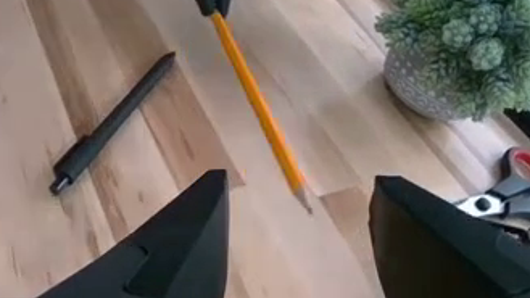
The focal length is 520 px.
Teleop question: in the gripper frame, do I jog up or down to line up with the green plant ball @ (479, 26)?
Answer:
In the gripper's own frame, pointing straight at the green plant ball @ (479, 26) requires the gripper to move down.
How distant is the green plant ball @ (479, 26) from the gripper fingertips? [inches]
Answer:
The green plant ball @ (479, 26) is 11.4 inches away.
